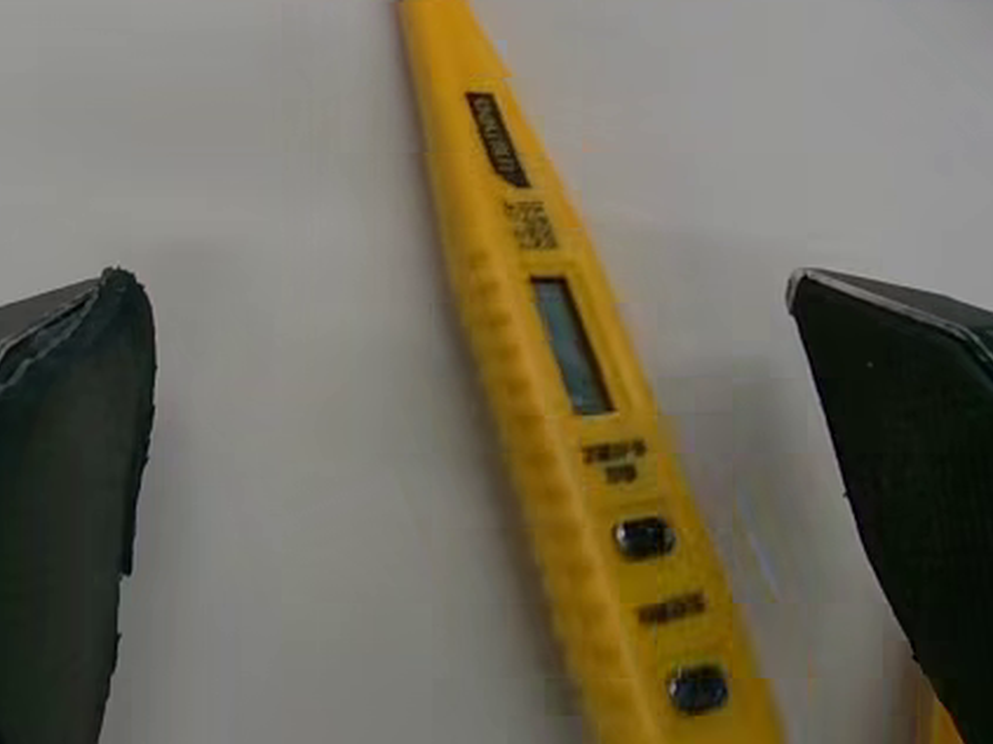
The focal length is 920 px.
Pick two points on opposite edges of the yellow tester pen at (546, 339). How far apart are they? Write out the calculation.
True span: about 1.7 cm
Opposite edges: (477, 363), (617, 315)
Span in pixels = sqrt((617 - 477)^2 + (363 - 315)^2) = 148 px
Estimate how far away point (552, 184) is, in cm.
11.9
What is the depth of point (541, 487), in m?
0.10
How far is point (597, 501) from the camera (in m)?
0.10
